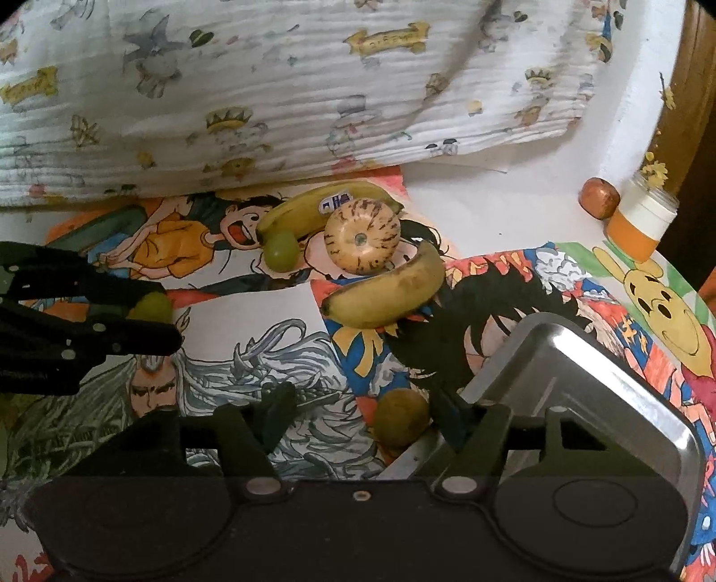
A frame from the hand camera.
Operator: What's the distance from my viewpoint to point (326,156), in inches? Tell me briefly.
Robot: Approximately 10.8 inches.
Operator: In this image, which is closer: point (198,357) or point (255,411)? Answer in a sentence.
Robot: Point (255,411) sits closer.
Operator: distance camera point (227,250)
I need it in inches. Tell me briefly.
Robot: Around 9.5 inches.
Operator: Point (326,156) is how far from point (198,357), in inches? Tell me briefly.
Robot: Straight line: 7.9 inches.
Operator: I'd like the distance from the camera to point (613,357). I need it in inches. Answer in a sentence.
Robot: It's 7.7 inches away.
Operator: What distance separates point (100,163) from the camera, in inches? Answer in a sentence.
Robot: Its depth is about 7.7 inches.
Operator: Estimate how far from the lens point (418,305) is. I need it in inches. Tell me briefly.
Robot: 8.1 inches, roughly.
Operator: How far apart, point to point, are point (418,305) and point (613,357), in inches? Answer in a sentence.
Robot: That's roughly 6.2 inches.
